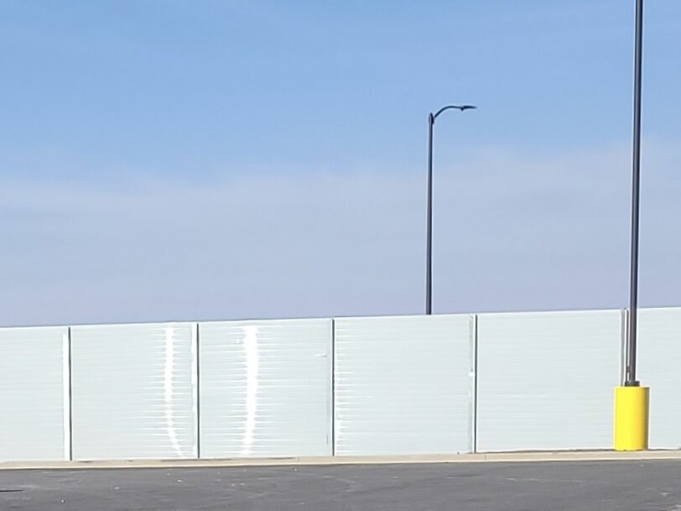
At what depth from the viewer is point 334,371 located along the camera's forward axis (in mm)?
37609

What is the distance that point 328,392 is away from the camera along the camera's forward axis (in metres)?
37.7

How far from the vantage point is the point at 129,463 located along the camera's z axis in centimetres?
3053

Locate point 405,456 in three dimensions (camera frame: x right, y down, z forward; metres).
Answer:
(1.27, 3.82, 30.65)

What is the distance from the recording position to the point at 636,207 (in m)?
25.9

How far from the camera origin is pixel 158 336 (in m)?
39.8

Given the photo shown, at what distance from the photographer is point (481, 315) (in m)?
35.4

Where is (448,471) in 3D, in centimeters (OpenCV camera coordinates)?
(156, 311, 2301)

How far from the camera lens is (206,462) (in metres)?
29.1

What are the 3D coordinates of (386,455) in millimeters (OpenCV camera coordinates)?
(1008, 4262, 34361)

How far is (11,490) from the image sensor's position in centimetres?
2252

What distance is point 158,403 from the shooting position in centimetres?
3978
